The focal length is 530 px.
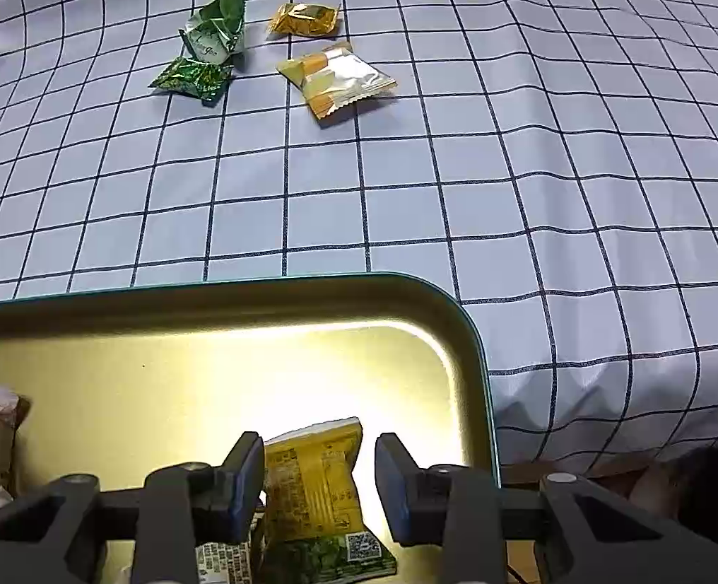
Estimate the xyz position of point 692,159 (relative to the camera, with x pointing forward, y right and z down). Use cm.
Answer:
(28.4, 21.6, -8.7)

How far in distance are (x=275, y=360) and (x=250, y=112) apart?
0.561 ft

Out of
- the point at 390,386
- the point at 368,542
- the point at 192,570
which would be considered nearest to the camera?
the point at 192,570

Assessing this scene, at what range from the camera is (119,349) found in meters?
0.23

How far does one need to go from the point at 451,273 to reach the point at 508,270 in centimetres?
2.9

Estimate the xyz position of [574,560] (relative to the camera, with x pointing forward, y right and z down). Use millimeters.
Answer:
(61, 30, 36)

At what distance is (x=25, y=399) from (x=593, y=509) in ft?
0.84

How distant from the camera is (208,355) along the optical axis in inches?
9.19

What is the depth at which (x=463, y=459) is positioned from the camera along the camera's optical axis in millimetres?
209

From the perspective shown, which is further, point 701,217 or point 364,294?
point 701,217

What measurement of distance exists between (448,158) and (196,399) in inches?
7.33

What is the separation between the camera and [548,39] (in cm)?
33.8

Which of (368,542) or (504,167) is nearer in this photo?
(368,542)

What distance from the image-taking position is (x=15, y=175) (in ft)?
1.04

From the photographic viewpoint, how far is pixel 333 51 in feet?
1.02

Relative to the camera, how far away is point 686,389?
229mm

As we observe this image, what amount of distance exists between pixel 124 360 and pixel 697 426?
0.31m

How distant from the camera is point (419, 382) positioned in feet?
0.74

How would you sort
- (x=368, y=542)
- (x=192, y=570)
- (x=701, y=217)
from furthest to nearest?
(x=701, y=217)
(x=368, y=542)
(x=192, y=570)

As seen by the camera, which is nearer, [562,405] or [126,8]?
[562,405]

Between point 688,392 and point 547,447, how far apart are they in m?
0.08

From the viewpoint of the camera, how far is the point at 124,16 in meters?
0.38

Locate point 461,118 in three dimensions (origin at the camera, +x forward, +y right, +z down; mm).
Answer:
(304, 62, -105)
